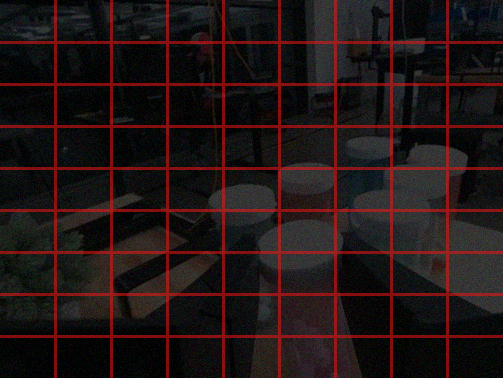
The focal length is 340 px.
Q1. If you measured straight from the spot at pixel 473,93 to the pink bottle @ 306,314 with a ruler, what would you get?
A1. ~345.6 cm

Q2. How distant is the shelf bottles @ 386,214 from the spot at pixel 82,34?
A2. ~397.3 cm

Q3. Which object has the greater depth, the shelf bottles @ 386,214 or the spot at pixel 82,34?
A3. the spot at pixel 82,34

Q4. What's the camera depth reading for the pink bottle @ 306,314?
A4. ~9.4 cm

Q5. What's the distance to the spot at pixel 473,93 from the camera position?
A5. ~284.3 cm

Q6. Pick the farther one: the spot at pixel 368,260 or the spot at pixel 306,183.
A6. the spot at pixel 306,183

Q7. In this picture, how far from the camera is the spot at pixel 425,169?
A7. ~14.7 cm

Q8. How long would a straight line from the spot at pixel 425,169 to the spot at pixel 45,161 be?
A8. ~385.2 cm

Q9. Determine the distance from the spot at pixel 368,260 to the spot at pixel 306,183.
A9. ~7.5 cm

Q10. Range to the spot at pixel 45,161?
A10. ~338.5 cm

